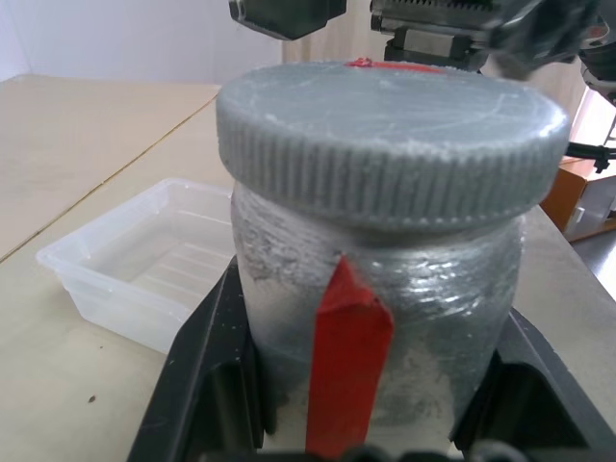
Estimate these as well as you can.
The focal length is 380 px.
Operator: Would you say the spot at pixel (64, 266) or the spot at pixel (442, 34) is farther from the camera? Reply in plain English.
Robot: My answer is the spot at pixel (64, 266).
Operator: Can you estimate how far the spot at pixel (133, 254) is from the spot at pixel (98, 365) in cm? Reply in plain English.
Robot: About 7.2 cm.
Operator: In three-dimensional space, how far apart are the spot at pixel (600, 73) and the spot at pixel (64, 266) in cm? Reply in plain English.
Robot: The distance is about 36.7 cm.
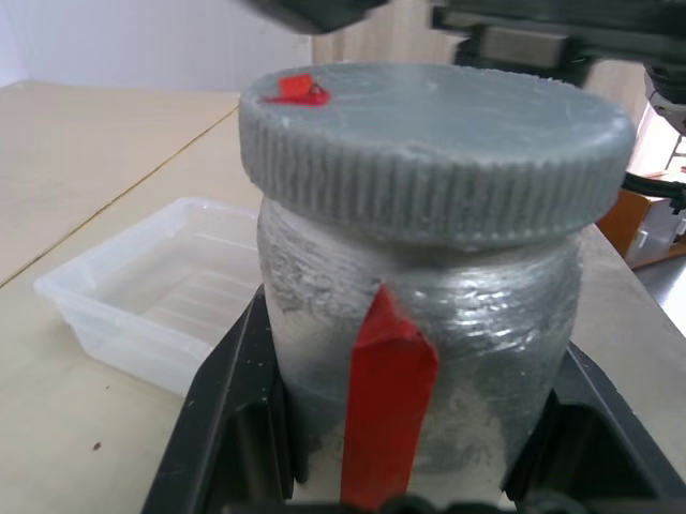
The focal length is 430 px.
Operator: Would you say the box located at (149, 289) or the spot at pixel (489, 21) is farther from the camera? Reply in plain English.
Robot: My answer is the box located at (149, 289).
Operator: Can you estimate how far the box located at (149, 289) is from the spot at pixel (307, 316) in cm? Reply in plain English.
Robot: About 19.1 cm.
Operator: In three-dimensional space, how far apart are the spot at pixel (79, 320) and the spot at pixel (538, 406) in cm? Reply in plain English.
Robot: The distance is about 16.6 cm.
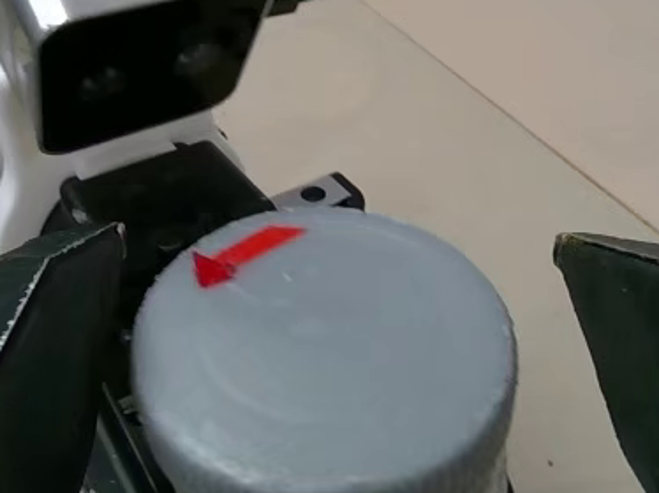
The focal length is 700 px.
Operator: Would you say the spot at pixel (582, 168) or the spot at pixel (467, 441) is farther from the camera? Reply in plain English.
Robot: My answer is the spot at pixel (582, 168).
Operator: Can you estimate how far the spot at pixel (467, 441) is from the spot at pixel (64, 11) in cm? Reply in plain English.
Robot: About 7.5 cm.
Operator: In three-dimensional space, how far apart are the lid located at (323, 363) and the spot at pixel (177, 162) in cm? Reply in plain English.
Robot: The distance is about 7.8 cm.
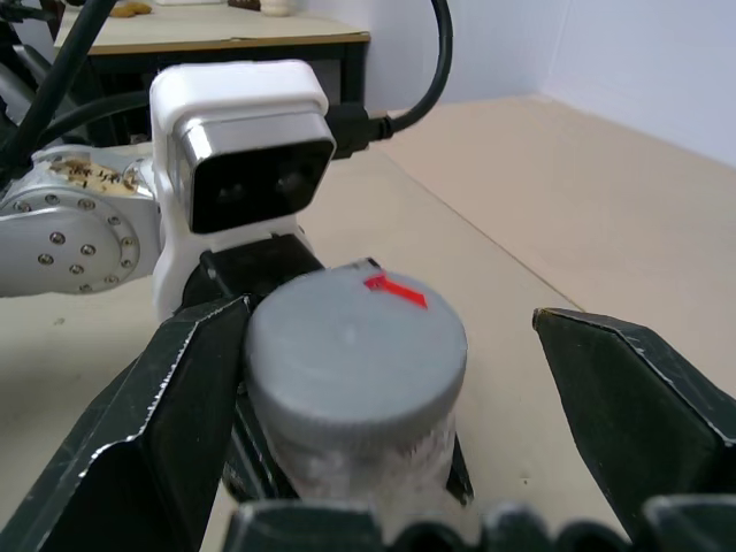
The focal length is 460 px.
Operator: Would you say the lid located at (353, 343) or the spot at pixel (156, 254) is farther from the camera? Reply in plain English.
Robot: My answer is the spot at pixel (156, 254).
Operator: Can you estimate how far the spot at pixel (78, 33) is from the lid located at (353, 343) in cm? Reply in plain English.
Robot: About 11.1 cm.
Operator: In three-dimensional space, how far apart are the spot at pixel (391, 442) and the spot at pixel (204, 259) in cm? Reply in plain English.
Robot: The distance is about 9.7 cm.
